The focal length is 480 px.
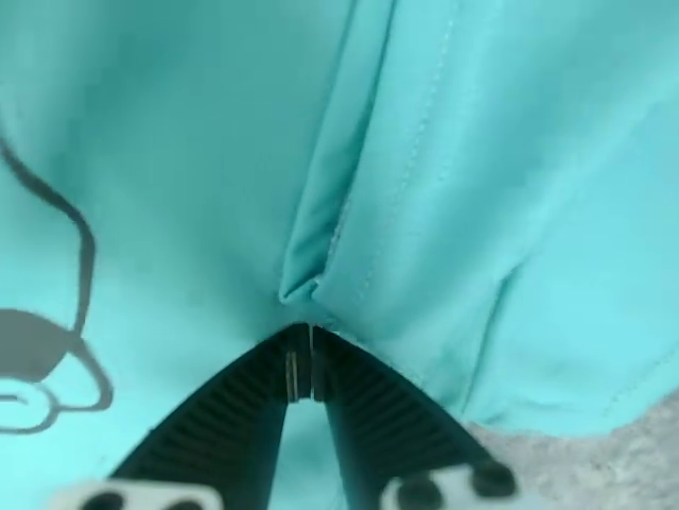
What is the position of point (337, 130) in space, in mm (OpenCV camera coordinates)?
(0, -26, 99)

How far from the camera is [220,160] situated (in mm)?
101

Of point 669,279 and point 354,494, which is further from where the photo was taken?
point 669,279

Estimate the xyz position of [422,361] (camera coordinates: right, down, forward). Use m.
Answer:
(0.023, 0.028, 0.127)

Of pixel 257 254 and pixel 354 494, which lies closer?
pixel 354 494

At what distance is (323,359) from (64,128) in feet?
0.242

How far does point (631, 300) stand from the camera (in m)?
0.121

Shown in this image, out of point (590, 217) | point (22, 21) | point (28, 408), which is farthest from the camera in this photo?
point (28, 408)

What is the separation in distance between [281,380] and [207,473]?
3.0 cm

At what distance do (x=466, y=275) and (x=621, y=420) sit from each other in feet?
0.244

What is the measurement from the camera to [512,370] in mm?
129

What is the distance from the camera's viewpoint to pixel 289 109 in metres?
0.097

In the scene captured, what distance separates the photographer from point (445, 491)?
74 millimetres

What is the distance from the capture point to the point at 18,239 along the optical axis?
0.347 feet

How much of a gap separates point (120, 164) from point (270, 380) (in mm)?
55

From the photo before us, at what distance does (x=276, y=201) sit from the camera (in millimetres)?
106

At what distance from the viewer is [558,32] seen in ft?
0.303

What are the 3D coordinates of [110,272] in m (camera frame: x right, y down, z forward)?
(-0.052, 0.004, 0.110)

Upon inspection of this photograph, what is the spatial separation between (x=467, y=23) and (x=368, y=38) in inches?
0.73

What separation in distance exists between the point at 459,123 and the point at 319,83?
0.098ft

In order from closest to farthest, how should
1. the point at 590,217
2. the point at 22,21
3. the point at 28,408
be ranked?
the point at 22,21
the point at 590,217
the point at 28,408

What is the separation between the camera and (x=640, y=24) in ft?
0.301

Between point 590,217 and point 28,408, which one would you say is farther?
point 28,408
